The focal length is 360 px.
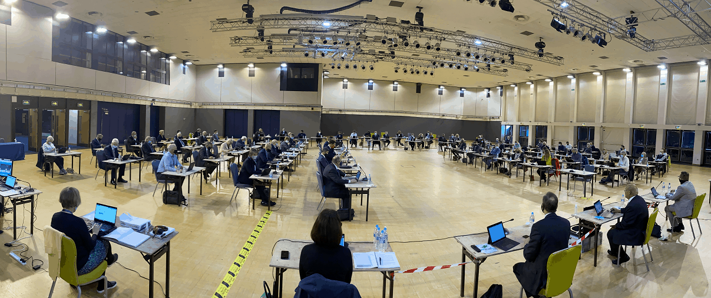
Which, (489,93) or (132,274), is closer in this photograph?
(132,274)

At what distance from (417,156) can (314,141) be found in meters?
9.06

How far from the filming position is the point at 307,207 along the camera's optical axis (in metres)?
8.41

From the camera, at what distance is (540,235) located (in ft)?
11.6

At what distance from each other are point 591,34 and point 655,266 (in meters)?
12.7

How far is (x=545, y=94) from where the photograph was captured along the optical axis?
30.8 metres

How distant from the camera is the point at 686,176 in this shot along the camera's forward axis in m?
7.04

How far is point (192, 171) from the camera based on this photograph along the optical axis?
8300 mm

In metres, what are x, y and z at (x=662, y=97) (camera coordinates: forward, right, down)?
(22.35, 17.64, -2.92)

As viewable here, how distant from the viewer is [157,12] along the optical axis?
538 inches

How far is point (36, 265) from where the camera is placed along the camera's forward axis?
168 inches

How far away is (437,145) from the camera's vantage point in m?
33.0

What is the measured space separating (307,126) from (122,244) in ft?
77.0

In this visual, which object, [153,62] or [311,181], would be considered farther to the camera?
[153,62]

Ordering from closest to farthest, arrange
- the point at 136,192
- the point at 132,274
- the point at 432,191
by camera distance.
the point at 132,274 → the point at 136,192 → the point at 432,191

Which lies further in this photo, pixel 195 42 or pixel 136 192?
pixel 195 42

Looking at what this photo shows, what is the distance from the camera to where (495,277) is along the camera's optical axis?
484 centimetres

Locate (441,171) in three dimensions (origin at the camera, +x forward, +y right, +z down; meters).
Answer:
(15.94, 3.69, 0.99)

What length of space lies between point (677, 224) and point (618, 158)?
945cm

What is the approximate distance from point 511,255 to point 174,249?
17.0 ft

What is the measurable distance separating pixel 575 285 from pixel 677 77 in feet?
77.5

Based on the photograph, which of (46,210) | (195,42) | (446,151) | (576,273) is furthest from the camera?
(446,151)

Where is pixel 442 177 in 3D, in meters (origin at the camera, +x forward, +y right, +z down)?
(14.18, 3.30, 1.11)
